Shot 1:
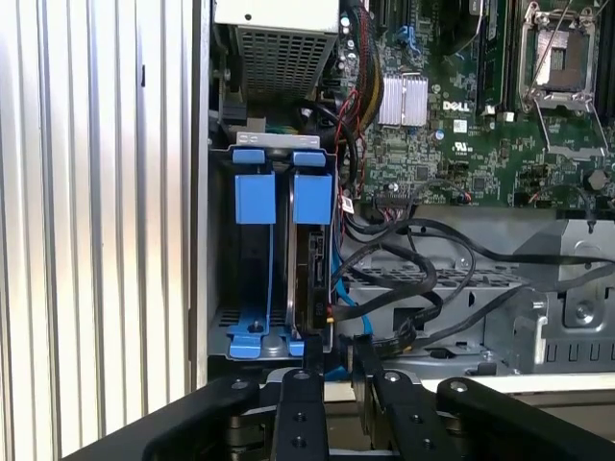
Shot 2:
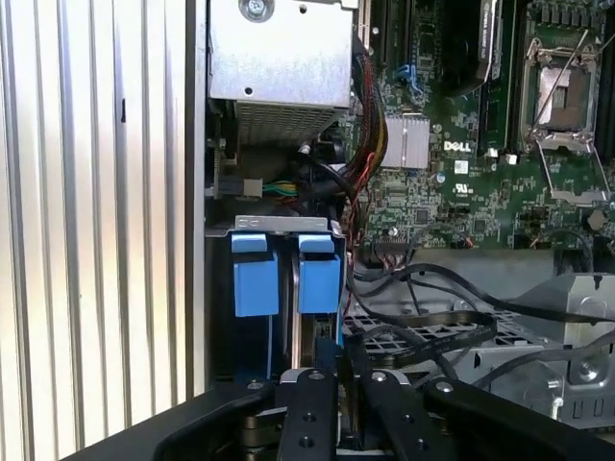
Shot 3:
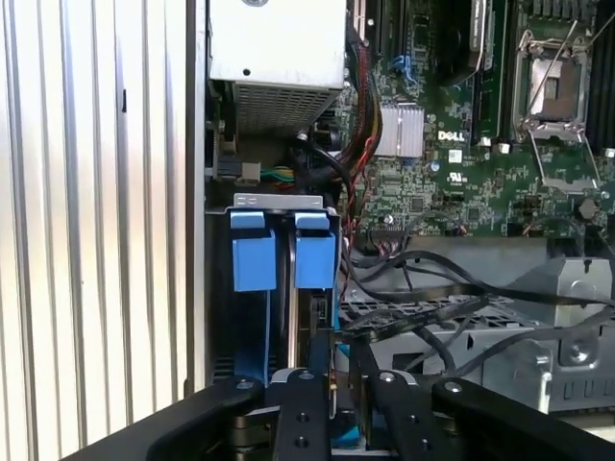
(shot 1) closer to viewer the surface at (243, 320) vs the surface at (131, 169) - The surface at (243, 320).
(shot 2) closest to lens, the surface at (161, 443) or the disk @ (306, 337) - The surface at (161, 443).
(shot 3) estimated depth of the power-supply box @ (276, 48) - 0.169 m.
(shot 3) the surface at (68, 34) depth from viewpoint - 0.291 m.
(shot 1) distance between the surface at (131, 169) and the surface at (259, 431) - 0.286 m.
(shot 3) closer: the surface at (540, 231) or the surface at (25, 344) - The surface at (25, 344).
